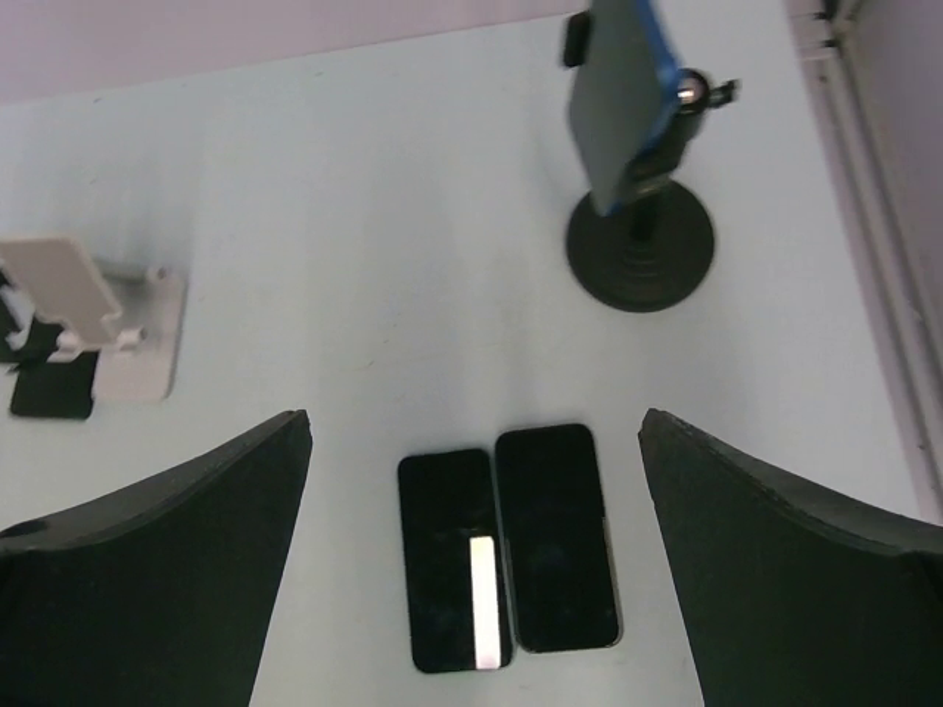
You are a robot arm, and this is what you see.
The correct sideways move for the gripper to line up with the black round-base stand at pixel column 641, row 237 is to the right.
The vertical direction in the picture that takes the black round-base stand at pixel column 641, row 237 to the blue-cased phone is up.
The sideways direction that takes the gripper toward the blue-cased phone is right.
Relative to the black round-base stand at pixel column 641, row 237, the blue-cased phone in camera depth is closer.
